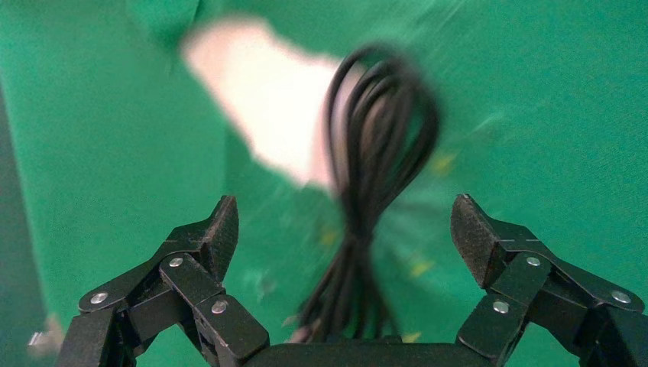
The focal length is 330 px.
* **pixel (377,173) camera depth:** 22.0 cm
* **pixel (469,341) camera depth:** 7.5 cm
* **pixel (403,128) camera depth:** 20.6 cm
